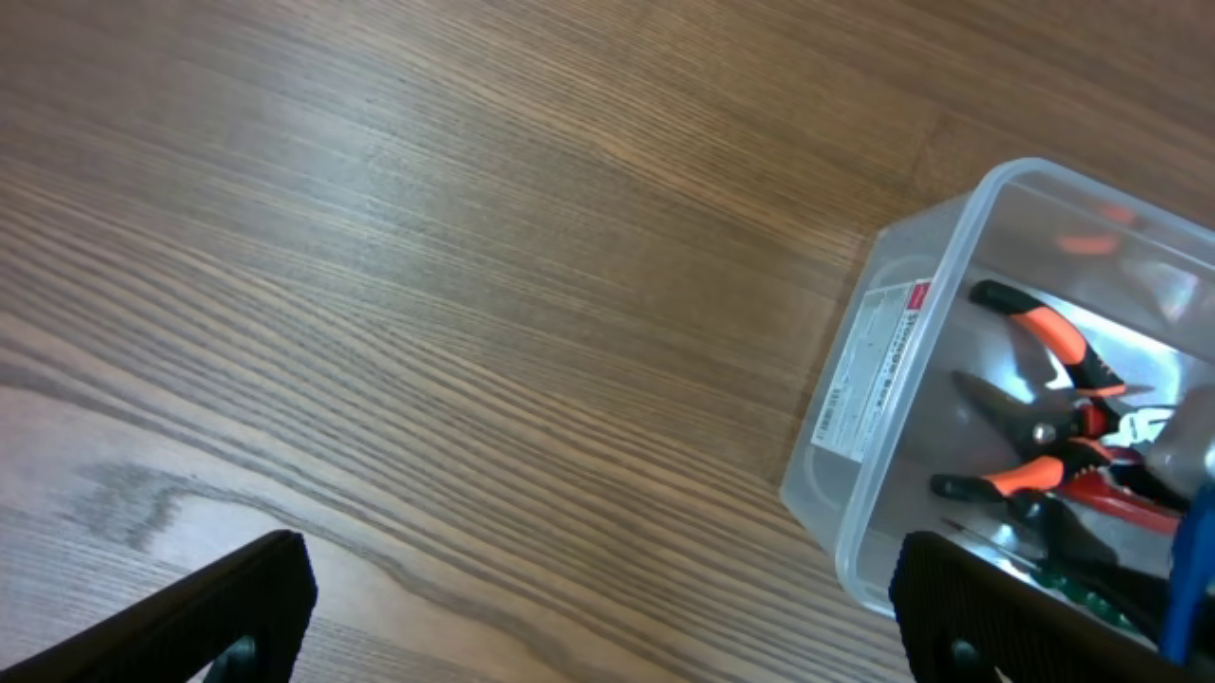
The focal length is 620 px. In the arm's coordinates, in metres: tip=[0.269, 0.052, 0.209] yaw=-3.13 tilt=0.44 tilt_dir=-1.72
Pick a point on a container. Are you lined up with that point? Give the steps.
Container: at (931, 258)
Spot straight below the gripper: (573, 399)
Gap right in the image ~ 0.138 m
Gap up in the image ~ 0.065 m
Image right, in the arm's axes = (cos(yaw), sin(yaw)) = (cos(-3.13), sin(-3.13)) = (-1.000, -0.012)
Image up, in the arm's axes = (-sin(yaw), cos(yaw)) = (0.012, -1.000)
Move = gap right * image right + gap up * image up = 0.138 * (-1.000, -0.012) + 0.065 * (0.012, -1.000) = (-0.137, -0.067) m
New position = tip + move = (0.269, 0.052) + (-0.137, -0.067) = (0.132, -0.015) m
Distance to move = sqrt((-0.137)**2 + (-0.067)**2) = 0.153 m
Lined up (within 0.02 m)? 0.153 >= 0.02, so no
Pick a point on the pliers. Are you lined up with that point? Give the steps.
Pliers: at (1069, 439)
Spot straight below the gripper: (573, 399)
Gap right in the image ~ 0.265 m
Gap up in the image ~ -0.019 m
Image right, in the arm's axes = (cos(yaw), sin(yaw)) = (cos(-3.13), sin(-3.13)) = (-1.000, -0.012)
Image up, in the arm's axes = (-sin(yaw), cos(yaw)) = (0.012, -1.000)
Move = gap right * image right + gap up * image up = 0.265 * (-1.000, -0.012) + (-0.019) * (0.012, -1.000) = (-0.265, 0.016) m
New position = tip + move = (0.269, 0.052) + (-0.265, 0.016) = (0.004, 0.068) m
Distance to move = sqrt((-0.265)**2 + 0.016**2) = 0.265 m
Lined up (within 0.02 m)? 0.265 >= 0.02, so no
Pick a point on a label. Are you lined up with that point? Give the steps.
Label: at (887, 313)
Spot straight below the gripper: (573, 399)
Gap right in the image ~ 0.135 m
Gap up in the image ~ 0.044 m
Image right, in the arm's axes = (cos(yaw), sin(yaw)) = (cos(-3.13), sin(-3.13)) = (-1.000, -0.012)
Image up, in the arm's axes = (-sin(yaw), cos(yaw)) = (0.012, -1.000)
Move = gap right * image right + gap up * image up = 0.135 * (-1.000, -0.012) + 0.044 * (0.012, -1.000) = (-0.134, -0.046) m
New position = tip + move = (0.269, 0.052) + (-0.134, -0.046) = (0.135, 0.006) m
Distance to move = sqrt((-0.134)**2 + (-0.046)**2) = 0.142 m
Lined up (within 0.02 m)? 0.142 >= 0.02, so no
